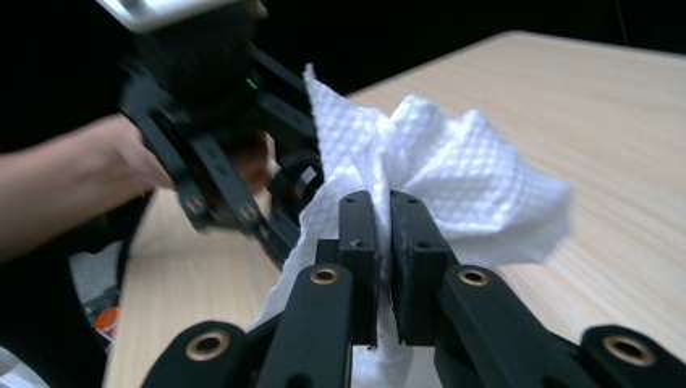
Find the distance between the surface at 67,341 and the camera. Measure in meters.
Around 0.397 meters
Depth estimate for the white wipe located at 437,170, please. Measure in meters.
Around 0.115 meters
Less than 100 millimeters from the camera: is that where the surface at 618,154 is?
Nope
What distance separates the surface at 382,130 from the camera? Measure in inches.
Around 4.7 inches
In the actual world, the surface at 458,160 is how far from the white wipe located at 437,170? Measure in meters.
Around 0.009 meters
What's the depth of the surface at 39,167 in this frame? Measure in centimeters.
Around 25.3 centimeters
